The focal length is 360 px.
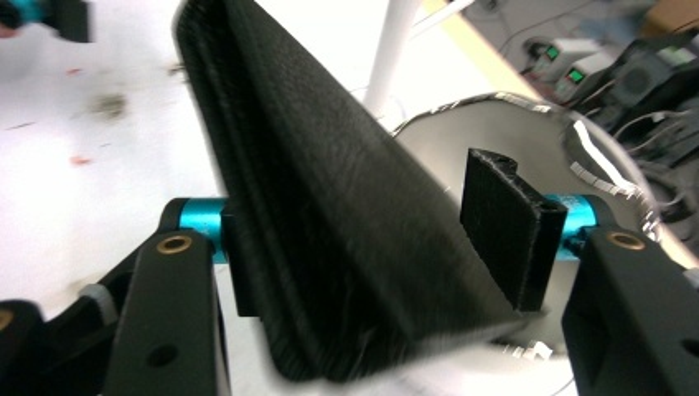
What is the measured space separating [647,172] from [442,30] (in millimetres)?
1309

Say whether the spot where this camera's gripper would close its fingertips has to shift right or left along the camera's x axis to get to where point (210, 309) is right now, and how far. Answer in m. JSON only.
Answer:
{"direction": "left", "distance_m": 0.031}

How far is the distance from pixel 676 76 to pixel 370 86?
1294 millimetres

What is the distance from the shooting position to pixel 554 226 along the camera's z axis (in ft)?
0.256

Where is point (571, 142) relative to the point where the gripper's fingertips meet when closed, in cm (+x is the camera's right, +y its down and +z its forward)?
(9.1, -3.1, 4.8)

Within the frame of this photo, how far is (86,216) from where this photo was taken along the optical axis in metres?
0.223

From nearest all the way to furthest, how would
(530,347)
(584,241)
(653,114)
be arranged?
(584,241), (530,347), (653,114)

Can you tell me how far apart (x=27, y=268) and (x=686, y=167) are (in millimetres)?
1860

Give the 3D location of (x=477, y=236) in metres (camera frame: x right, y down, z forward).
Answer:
(0.038, 0.012, 0.106)

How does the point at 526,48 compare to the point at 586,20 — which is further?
the point at 586,20

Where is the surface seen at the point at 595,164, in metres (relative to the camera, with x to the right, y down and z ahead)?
(0.104, -0.014, 0.150)

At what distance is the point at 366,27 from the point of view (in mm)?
393

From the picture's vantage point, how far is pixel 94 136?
0.846 ft

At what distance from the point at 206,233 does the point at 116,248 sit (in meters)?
0.171

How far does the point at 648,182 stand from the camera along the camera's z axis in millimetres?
1263

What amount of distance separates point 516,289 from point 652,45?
1446 mm

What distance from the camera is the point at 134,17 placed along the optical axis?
13.40 inches

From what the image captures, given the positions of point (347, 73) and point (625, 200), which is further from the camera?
point (347, 73)

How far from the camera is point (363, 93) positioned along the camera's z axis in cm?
32.9

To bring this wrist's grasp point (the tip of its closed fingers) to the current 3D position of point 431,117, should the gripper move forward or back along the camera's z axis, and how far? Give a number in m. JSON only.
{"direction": "forward", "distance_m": 0.083}

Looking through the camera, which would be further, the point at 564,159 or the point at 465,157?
the point at 465,157

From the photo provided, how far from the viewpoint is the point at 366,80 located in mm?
340

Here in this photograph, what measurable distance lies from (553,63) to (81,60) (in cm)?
161.0

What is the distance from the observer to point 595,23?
6.344 ft

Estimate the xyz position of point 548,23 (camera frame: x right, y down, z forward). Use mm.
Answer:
(1039, -906, 1857)

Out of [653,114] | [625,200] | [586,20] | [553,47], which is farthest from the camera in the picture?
[586,20]

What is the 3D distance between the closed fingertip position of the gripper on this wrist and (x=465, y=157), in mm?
110
